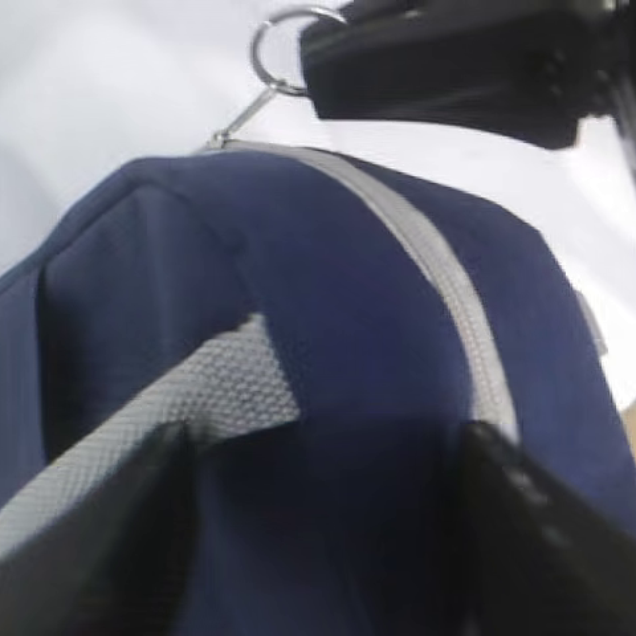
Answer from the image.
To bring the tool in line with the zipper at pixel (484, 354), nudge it right.
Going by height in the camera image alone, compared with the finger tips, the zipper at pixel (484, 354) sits higher.
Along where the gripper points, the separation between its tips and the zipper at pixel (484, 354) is 0.8 centimeters.
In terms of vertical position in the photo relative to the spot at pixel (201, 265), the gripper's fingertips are further down.
